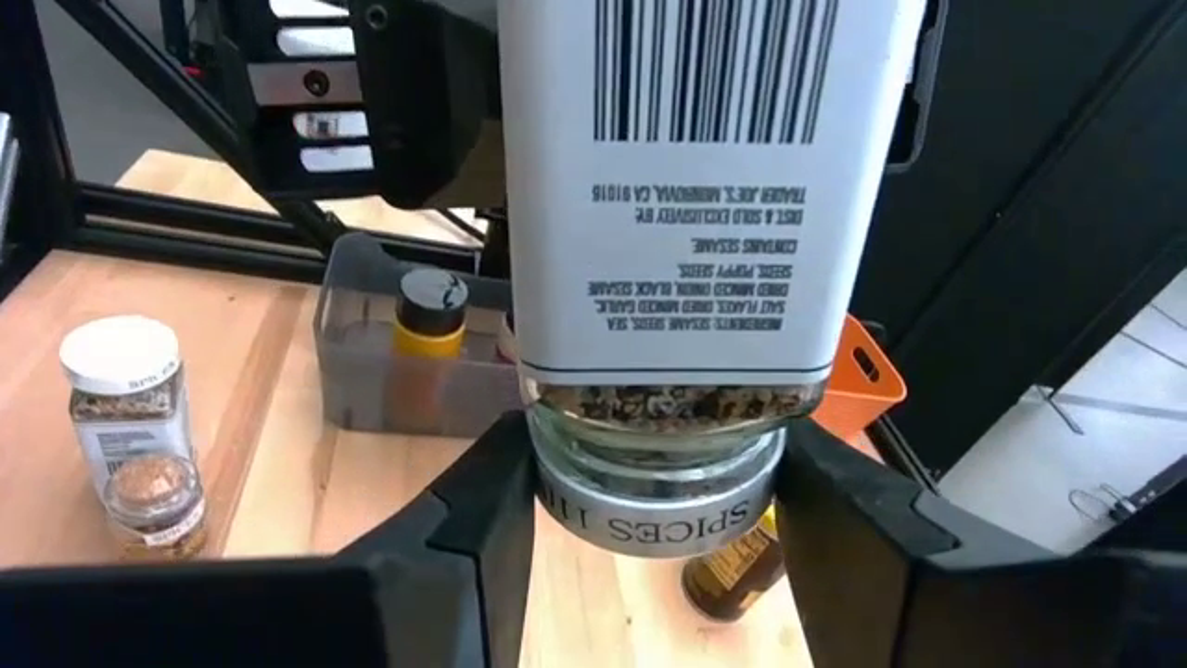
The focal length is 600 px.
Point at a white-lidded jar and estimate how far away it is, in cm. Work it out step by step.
Position in the image: (121, 351)
Edge pixels: (113, 316), (137, 455)
Span in pixels = sqrt((137 - 113)^2 + (455 - 316)^2) = 141 px
Physical span: about 7.0 cm
Depth = focal length * physical span / span in pixels = 600 * 7.0 / 141 = 29.8 cm
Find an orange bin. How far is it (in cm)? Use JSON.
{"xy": [859, 373], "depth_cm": 58.8}
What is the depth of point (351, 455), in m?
0.404
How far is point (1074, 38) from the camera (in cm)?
108.7
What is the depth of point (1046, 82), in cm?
113.7
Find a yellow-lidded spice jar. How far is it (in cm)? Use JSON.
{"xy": [727, 576], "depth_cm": 37.1}
